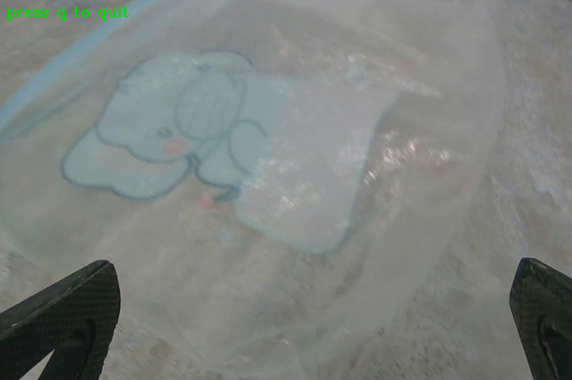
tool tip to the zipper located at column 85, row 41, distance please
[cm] 37.8
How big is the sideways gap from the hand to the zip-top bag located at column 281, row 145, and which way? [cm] left by 2.0
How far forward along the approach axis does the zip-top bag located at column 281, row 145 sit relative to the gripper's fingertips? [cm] 16.3
